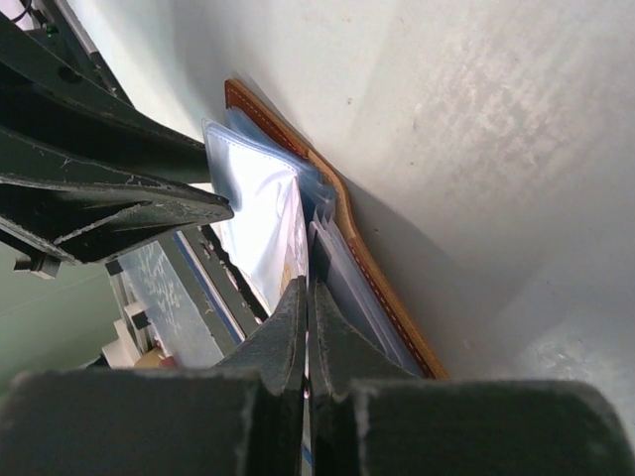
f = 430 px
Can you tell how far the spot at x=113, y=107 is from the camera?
The range from the camera to the spot at x=113, y=107 is 18.1 centimeters.

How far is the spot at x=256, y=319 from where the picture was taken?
The depth of the spot at x=256, y=319 is 27.5 centimeters.

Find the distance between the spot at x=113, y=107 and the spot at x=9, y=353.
The segment joining the spot at x=113, y=107 and the spot at x=9, y=353 has a length of 200.1 centimeters.

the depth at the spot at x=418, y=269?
Seen from the camera, the spot at x=418, y=269 lies at a depth of 13.3 centimeters.

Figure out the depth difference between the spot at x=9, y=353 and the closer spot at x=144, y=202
The spot at x=9, y=353 sits deeper in the scene than the spot at x=144, y=202, by 153.4 centimeters.

